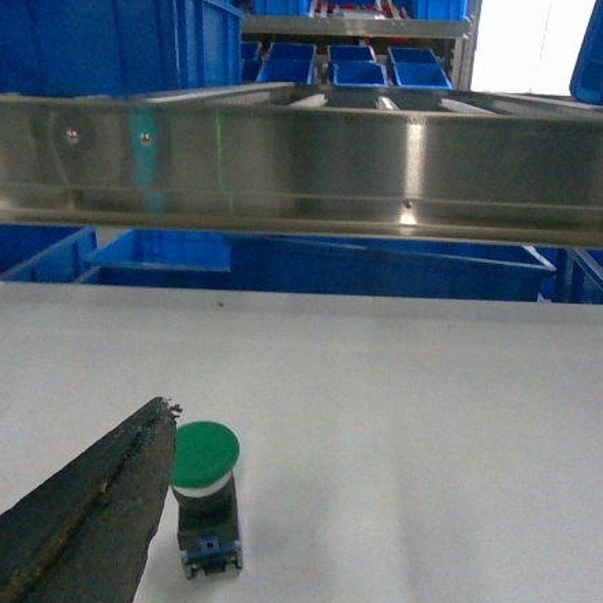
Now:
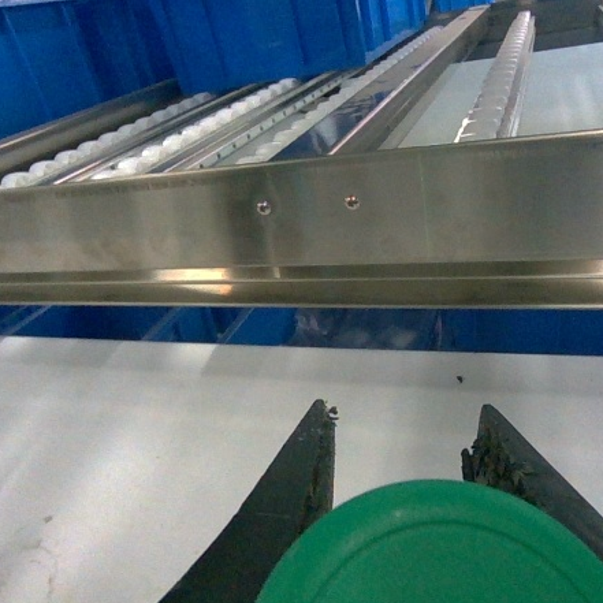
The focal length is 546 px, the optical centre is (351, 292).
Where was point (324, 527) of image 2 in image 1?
on the gripper
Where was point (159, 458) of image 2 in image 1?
out of view
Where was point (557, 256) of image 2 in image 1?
[284, 193]
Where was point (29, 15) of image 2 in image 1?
out of view
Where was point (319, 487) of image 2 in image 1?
on the gripper
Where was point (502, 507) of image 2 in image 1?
on the gripper
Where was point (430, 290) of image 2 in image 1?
[198, 217]
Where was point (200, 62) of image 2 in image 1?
[17, 66]
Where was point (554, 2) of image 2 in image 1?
[341, 94]
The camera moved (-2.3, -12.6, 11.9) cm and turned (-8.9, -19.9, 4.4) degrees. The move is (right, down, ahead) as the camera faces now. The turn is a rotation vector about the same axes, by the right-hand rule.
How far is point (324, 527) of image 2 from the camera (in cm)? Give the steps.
In image 1: it moves with the camera, so can't triangulate
Estimated depth ≈ 6.8 cm
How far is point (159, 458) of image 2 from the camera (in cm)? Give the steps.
In image 1: out of view, so can't triangulate
Estimated depth ≈ 39.3 cm
